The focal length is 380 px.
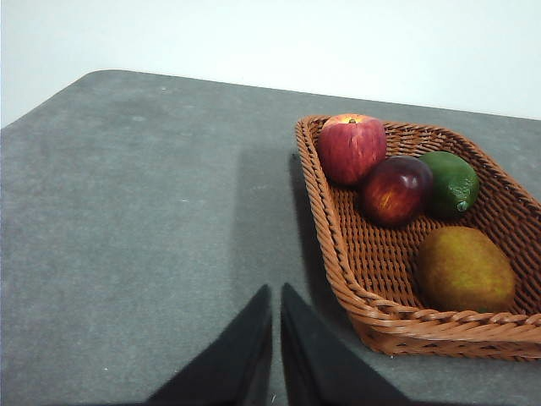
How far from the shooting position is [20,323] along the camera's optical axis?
0.769 feet

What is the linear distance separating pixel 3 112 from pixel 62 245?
578mm

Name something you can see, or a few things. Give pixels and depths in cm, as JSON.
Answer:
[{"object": "golden fruit", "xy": [464, 269], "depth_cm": 26.0}, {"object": "dark purple fruit", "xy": [396, 190], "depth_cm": 32.5}, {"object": "green fruit", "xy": [450, 183], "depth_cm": 35.1}, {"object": "red apple", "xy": [351, 148], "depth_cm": 36.9}]

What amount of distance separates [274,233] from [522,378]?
0.205 metres

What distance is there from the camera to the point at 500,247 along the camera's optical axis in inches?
12.94

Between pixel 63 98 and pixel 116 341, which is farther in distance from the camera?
pixel 63 98

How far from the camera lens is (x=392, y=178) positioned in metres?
0.327

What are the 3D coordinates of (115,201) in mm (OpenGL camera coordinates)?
(-148, 2, -352)

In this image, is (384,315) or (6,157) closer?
(384,315)

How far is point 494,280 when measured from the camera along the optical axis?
0.817 feet

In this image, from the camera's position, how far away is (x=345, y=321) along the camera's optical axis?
0.266 meters

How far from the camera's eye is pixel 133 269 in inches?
11.20

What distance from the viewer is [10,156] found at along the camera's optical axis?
398 millimetres

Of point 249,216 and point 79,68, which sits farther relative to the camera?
point 79,68

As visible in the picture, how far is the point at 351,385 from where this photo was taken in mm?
71

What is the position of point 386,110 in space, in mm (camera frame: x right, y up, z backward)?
(197, 167, -692)

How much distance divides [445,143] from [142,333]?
1.225 ft

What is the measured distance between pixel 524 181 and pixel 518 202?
217mm
